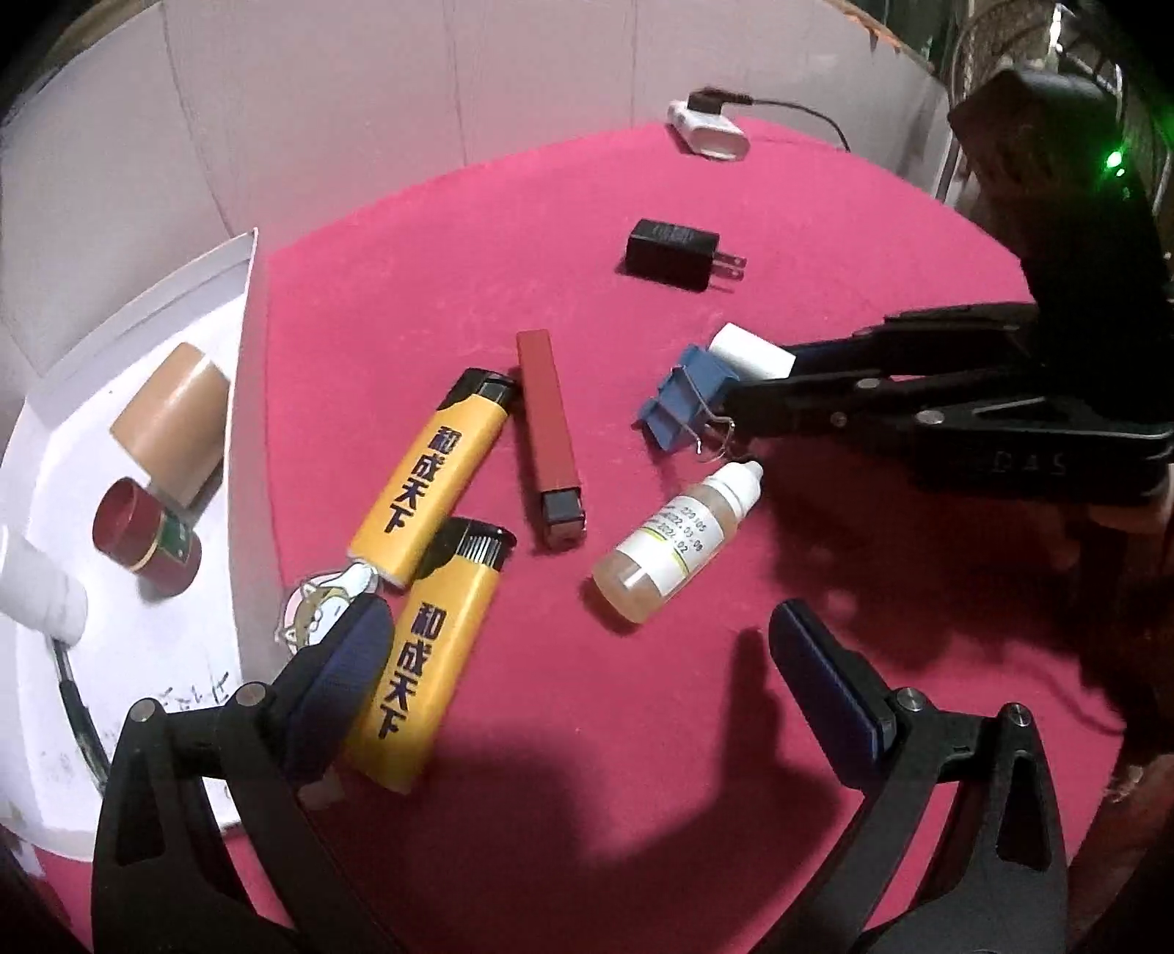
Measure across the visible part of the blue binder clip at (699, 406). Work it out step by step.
Physical size ≈ 3.4 cm
Opposite edges: (667, 450), (730, 366)
Size in pixels = √((730 - 667)² + (450 - 366)²) = 105 px
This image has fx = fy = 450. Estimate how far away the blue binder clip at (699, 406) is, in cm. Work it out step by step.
Depth = focal length · physical size / size in pixels = 450 · 3.4 / 105 = 14.6 cm
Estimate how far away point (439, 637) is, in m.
0.107
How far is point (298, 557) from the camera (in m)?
0.130
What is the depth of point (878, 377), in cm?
10.4
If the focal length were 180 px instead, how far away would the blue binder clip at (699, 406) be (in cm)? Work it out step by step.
Depth = focal length · physical size / size in pixels = 180 · 3.4 / 105 = 5.8 cm
